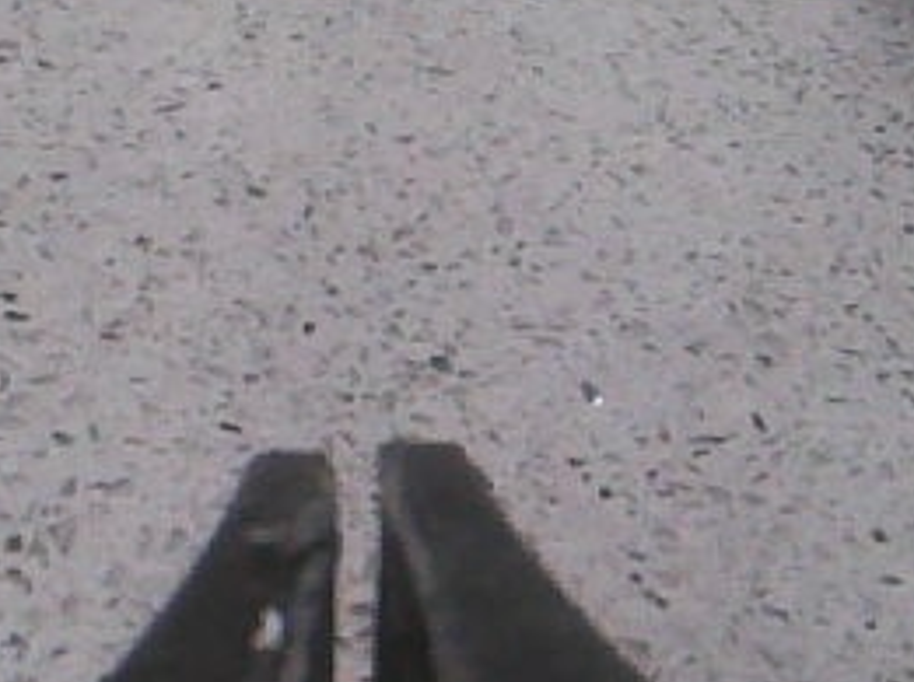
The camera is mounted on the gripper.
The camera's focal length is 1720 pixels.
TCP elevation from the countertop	37 millimetres
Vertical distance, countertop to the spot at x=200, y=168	0 millimetres
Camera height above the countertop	129 millimetres
